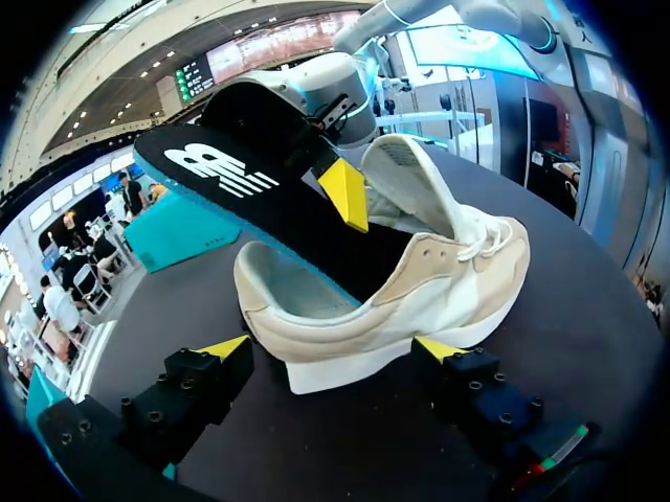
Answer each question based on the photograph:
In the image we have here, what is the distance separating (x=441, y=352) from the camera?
8.5cm

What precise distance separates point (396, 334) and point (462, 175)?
482 millimetres

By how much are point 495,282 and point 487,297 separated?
0.01 m

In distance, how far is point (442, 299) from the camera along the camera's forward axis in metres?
0.13

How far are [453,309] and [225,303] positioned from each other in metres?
0.28

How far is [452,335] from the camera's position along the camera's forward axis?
0.461 ft

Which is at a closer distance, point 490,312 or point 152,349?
point 490,312

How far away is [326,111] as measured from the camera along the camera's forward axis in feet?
0.49

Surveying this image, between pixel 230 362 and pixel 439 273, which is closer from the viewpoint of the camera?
pixel 230 362

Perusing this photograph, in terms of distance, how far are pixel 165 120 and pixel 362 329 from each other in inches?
336.33

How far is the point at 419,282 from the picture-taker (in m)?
0.11

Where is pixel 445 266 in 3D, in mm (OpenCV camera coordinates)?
(65, 6, 116)

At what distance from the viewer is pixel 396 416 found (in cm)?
13.1

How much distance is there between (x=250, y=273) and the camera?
0.414ft

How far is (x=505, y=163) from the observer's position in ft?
4.52

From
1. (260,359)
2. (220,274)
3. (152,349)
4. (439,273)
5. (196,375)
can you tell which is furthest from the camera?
(220,274)

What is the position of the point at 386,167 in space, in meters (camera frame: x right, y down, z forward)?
(0.037, -0.060, 0.138)
